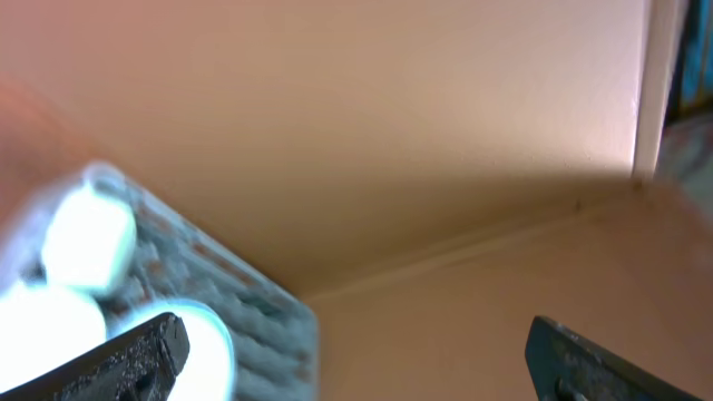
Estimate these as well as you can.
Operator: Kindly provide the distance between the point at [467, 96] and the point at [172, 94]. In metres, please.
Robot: About 0.401 m.
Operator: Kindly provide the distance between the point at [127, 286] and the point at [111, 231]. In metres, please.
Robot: About 0.095 m.
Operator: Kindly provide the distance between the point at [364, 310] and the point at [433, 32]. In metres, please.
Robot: About 0.545 m.
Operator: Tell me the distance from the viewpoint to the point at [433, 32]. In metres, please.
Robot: About 0.429 m.
